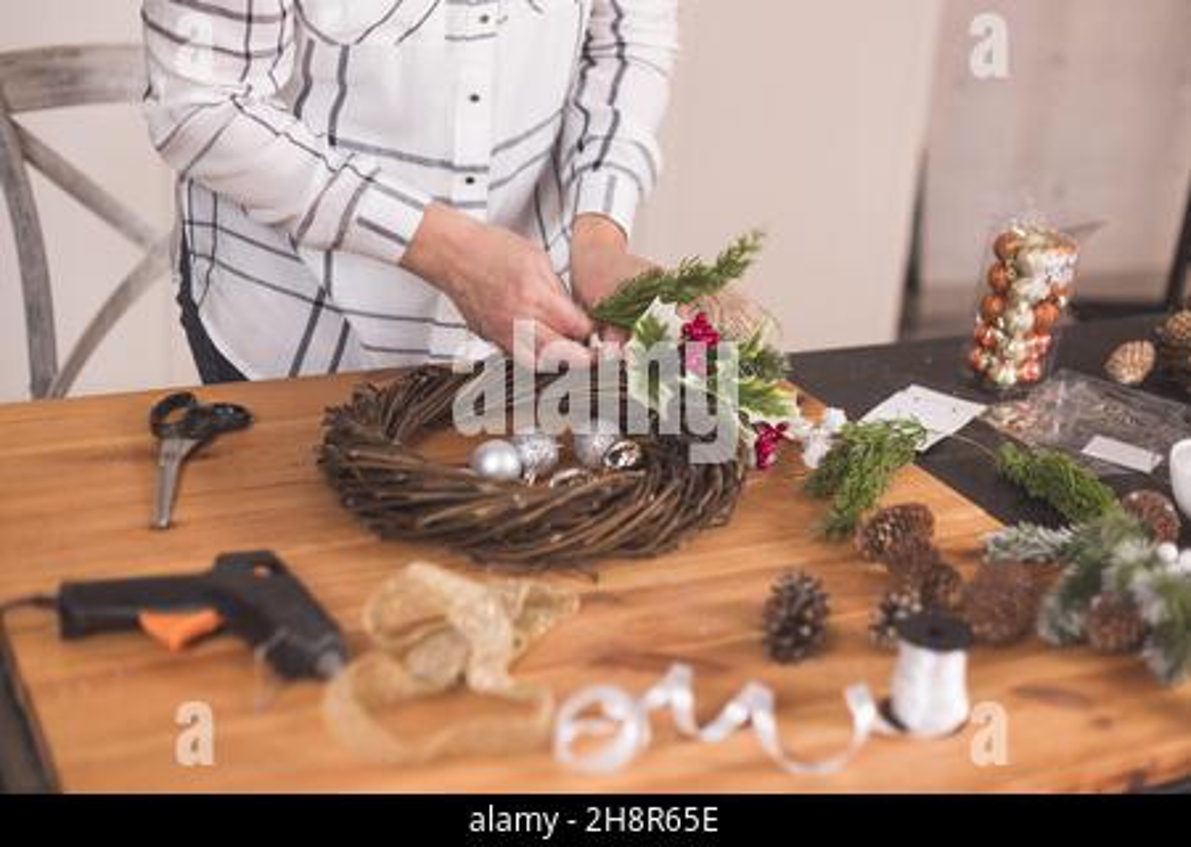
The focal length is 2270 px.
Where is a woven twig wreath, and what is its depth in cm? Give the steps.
Location: (512, 509)
Edge pixels: (321, 451), (723, 520)
Apparent size = √((723 - 321)² + (520 - 451)²) = 408 px
Real size ≈ 29.5 cm
Depth = focal length × real size / apparent size = 2270 × 29.5 / 408 = 164.1 cm
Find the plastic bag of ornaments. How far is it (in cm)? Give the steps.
Location: (1022, 303)
Edge pixels: (996, 393), (1044, 218)
Apparent size = √((1044 - 996)² + (393 - 218)²) = 181 px
Real size ≈ 16.6 cm
Depth = focal length × real size / apparent size = 2270 × 16.6 / 181 = 208.2 cm
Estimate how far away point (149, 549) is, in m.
1.627
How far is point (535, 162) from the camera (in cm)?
215.0
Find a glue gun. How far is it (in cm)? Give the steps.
Location: (215, 610)
Edge pixels: (59, 594), (337, 628)
Apparent size = √((337 - 59)² + (628 - 594)²) = 280 px
Real size ≈ 18.5 cm
Depth = focal length × real size / apparent size = 2270 × 18.5 / 280 = 150.0 cm
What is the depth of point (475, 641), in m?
1.488
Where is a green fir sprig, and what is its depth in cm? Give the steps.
Location: (678, 281)
Edge pixels: (594, 316), (760, 247)
Apparent size = √((760 - 594)² + (316 - 247)²) = 180 px
Real size ≈ 14.1 cm
Depth = focal length × real size / apparent size = 2270 × 14.1 / 180 = 177.8 cm
